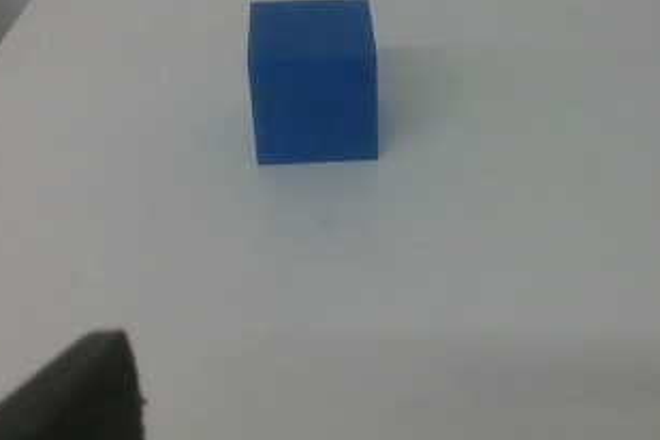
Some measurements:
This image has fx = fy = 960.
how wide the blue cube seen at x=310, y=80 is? 49 millimetres
